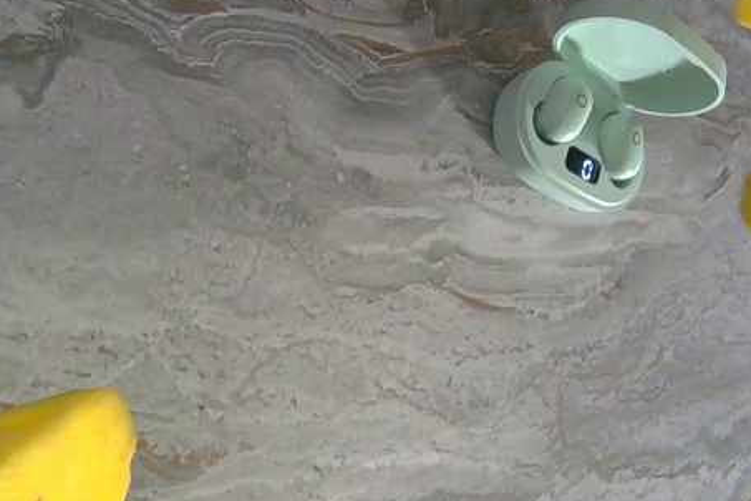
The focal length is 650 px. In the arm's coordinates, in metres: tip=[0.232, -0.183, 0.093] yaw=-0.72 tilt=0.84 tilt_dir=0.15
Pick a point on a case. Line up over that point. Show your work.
Case: at (561, 158)
Where the gripper would land: (259, 363)
Gap right in the picture: about 0.086 m
Gap up in the picture: about 0.057 m
Picture right, in the arm's axes = (cos(yaw), sin(yaw)) = (cos(-0.72), sin(-0.72)) = (0.752, -0.659)
Picture up, in the arm's axes = (-sin(yaw), cos(yaw)) = (0.659, 0.752)
Move = gap right * picture right + gap up * picture up = 0.086 * (0.752, -0.659) + 0.057 * (0.659, 0.752) = (0.102, -0.014) m
New position = tip + move = (0.232, -0.183) + (0.102, -0.014) = (0.334, -0.197) m
Length of the move = sqrt(0.102^2 + (-0.014)^2) = 0.103 m
Lined up to begin with (within 0.02 m)? 0.103 >= 0.02, so no
